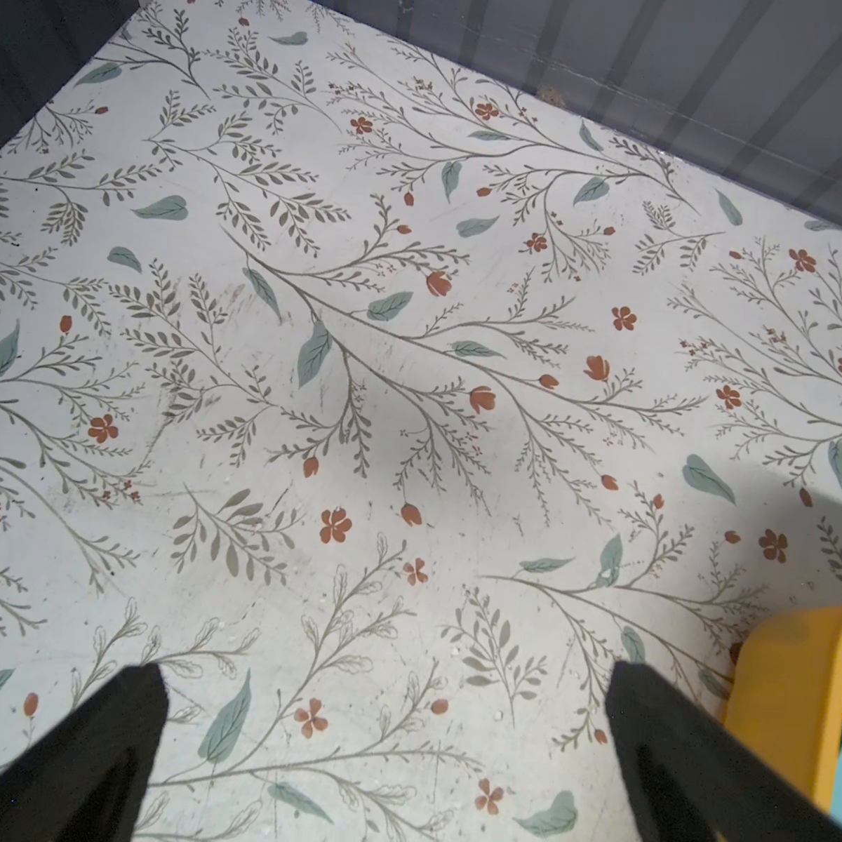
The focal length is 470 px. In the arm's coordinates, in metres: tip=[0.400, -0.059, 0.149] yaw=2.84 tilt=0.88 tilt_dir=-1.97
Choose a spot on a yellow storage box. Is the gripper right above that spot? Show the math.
Yellow storage box: pixel (787, 671)
Where the gripper would land: (347, 658)
Gap right in the image ≈ 0.176 m
Gap up in the image ≈ -0.004 m
Image right, in the arm's axes = (cos(yaw), sin(yaw)) = (cos(2.84), sin(2.84)) = (-0.955, 0.297)
Image up, in the arm's axes = (-sin(yaw), cos(yaw)) = (-0.297, -0.955)
Move = gap right * image right + gap up * image up = 0.176 * (-0.955, 0.297) + (-0.004) * (-0.297, -0.955) = (-0.167, 0.056) m
Target = tip + move = (0.400, -0.059) + (-0.167, 0.056) = (0.233, -0.003) m
Distance to move = sqrt((-0.167)^2 + 0.056^2) = 0.176 m
Lined up (within 0.02 m)? 0.176 >= 0.02, so no
